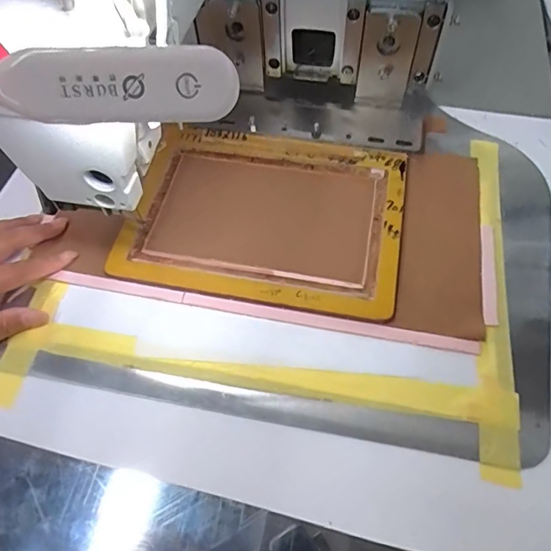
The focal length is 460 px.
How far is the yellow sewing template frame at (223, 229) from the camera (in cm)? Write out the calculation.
Edges: (114, 241), (398, 279)
True size ≈ 24.2 cm
Size in pixels = √((398 - 114)² + (279 - 241)²) = 287 px
Depth = focal length × true size / size in pixels = 460 × 24.2 / 287 = 38.8 cm
